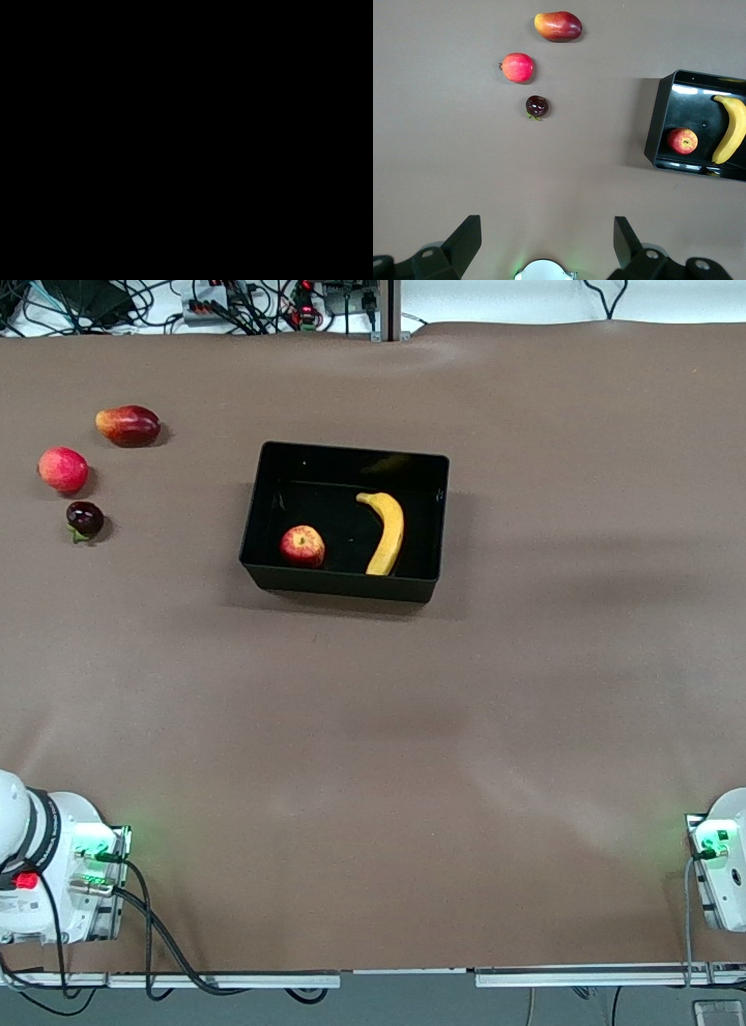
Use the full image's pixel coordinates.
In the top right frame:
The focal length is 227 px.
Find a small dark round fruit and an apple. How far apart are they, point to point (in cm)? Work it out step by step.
Small dark round fruit: at (537, 106), depth ≈ 58.7 cm
Apple: at (681, 141), depth ≈ 58.1 cm
Gap in the image plane ≈ 38.5 cm
Depth gap = 58.7 - 58.1 = 0.6 cm
Total distance = √(gap in the image plane² + depth gap²) = √(38.5² + 0.6²) = 38.5 cm
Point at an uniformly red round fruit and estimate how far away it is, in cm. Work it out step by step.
Location: (517, 67)
Edges: (506, 55), (529, 78)
Size in pixels = √((529 - 506)² + (78 - 55)²) = 33 px
Physical size ≈ 7.8 cm
Depth = focal length · physical size / size in pixels = 227 · 7.8 / 33 = 53.7 cm
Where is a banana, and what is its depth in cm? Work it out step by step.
Location: (730, 130)
Edges: (728, 159), (730, 96)
Size in pixels = √((730 - 728)² + (159 - 96)²) = 63 px
Physical size ≈ 16.8 cm
Depth = focal length · physical size / size in pixels = 227 · 16.8 / 63 = 60.5 cm
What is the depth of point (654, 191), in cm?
67.7
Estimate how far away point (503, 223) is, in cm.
70.8
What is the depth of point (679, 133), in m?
0.581
